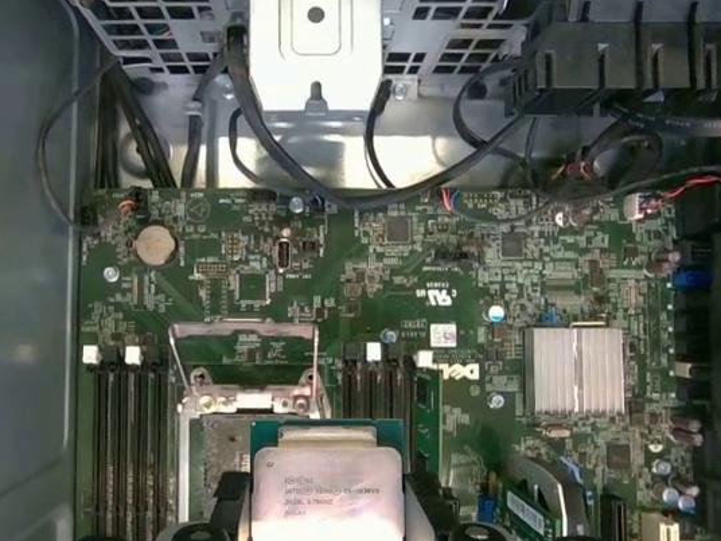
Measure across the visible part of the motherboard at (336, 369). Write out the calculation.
True span ~ 29.2 cm
Edge pixels: (83, 367), (672, 373)
Apparent span = sqrt((672 - 83)**2 + (373 - 367)**2) = 589 px
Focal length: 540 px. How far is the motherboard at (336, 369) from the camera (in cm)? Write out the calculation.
Depth = focal length * true span / apparent span = 540 * 29.2 / 589 = 26.8 cm
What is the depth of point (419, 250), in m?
0.271
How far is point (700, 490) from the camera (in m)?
0.259
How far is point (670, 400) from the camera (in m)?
0.265
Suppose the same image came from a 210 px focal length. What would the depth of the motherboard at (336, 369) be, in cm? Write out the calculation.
Depth = focal length * true span / apparent span = 210 * 29.2 / 589 = 10.4 cm
